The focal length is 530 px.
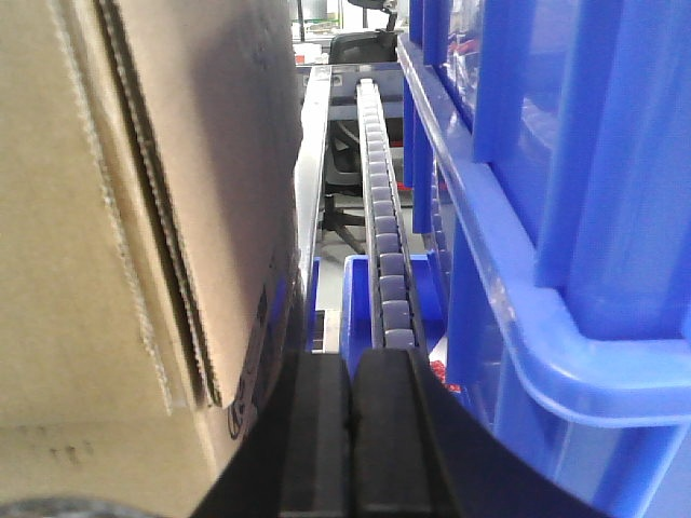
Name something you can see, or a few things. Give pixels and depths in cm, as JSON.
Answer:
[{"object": "blue bin", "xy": [563, 236], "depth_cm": 16.8}]

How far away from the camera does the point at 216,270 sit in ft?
0.634

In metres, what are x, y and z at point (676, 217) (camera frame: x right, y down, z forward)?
(0.091, -0.006, 0.148)

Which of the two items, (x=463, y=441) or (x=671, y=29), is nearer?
(x=463, y=441)

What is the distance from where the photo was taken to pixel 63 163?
0.137m

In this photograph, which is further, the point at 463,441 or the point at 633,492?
the point at 633,492

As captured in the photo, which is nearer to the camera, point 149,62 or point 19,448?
point 149,62

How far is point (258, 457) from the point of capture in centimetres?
7.7

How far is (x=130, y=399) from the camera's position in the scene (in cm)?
17.5

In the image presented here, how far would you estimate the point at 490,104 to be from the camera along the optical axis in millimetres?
244

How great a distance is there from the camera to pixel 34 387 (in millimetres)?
171

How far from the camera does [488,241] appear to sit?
203 millimetres

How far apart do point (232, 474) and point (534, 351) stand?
109mm

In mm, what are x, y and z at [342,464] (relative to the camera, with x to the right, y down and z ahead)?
(0, 31, 75)

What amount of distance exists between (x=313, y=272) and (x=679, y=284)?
42.2 centimetres

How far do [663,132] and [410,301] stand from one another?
34.2 centimetres

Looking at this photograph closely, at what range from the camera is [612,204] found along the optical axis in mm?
151

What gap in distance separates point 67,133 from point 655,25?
5.68 inches
